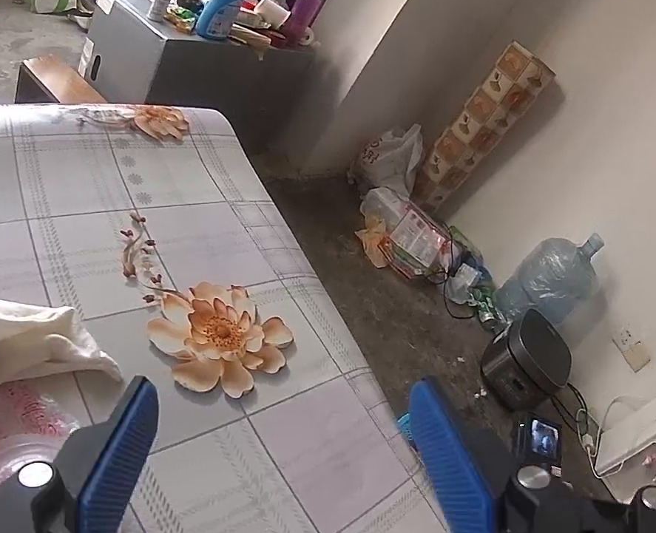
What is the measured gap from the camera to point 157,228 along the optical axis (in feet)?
1.203

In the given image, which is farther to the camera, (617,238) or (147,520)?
(617,238)

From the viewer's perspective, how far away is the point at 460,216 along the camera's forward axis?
1842 millimetres

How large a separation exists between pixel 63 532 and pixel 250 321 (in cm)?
29.4

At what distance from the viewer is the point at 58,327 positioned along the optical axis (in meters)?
0.240

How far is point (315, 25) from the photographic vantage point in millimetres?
1385

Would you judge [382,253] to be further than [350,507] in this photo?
Yes

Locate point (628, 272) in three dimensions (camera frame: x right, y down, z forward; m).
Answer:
(1.122, 0.017, 1.424)

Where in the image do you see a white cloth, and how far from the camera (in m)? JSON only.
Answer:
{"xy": [37, 341], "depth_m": 0.224}

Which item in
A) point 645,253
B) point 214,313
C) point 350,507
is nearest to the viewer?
point 350,507

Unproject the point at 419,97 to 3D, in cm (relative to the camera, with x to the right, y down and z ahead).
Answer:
(35.3, -62.8, 160.3)

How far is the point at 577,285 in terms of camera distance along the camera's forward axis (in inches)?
53.85

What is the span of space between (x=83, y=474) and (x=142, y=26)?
106.7cm

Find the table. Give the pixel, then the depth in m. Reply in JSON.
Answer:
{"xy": [160, 192], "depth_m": 0.398}

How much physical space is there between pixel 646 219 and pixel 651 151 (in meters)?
0.247

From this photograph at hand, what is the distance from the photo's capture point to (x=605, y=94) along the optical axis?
135.0cm

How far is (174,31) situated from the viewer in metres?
0.902

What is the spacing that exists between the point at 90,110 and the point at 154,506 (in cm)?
38.3

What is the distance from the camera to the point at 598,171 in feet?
4.715
